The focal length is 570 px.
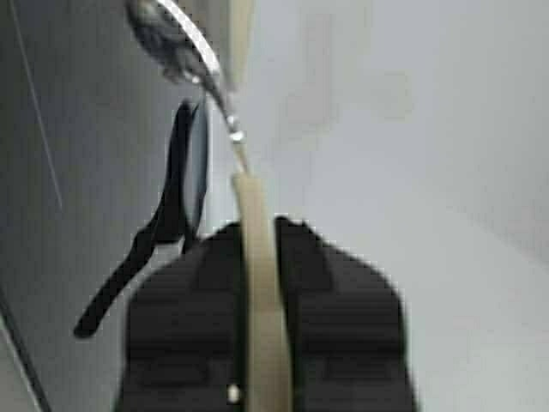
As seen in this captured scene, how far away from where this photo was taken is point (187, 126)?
0.728 m
